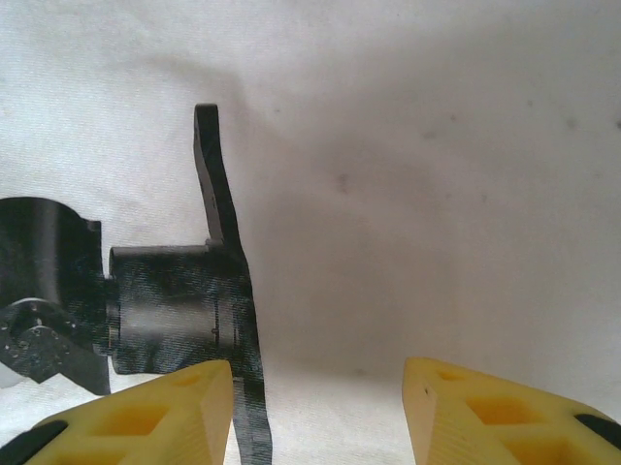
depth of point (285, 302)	111 mm
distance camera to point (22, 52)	118 mm
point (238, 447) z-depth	115 mm
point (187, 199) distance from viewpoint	114 mm
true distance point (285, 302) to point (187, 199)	43 mm
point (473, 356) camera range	105 mm
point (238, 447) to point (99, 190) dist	90 mm
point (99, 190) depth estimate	117 mm
